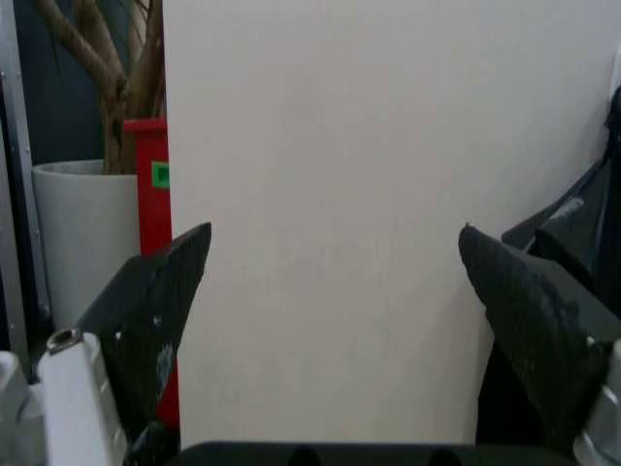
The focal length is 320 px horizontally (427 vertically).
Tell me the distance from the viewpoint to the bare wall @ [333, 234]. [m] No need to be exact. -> Approximately 0.46 meters
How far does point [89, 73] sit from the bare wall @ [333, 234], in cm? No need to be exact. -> Approximately 76 centimeters
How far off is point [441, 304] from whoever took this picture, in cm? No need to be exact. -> Approximately 44 centimeters
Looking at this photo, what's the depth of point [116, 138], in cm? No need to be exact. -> Approximately 83 centimeters
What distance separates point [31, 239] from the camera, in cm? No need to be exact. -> Approximately 90 centimeters
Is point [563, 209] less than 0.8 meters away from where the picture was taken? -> Yes
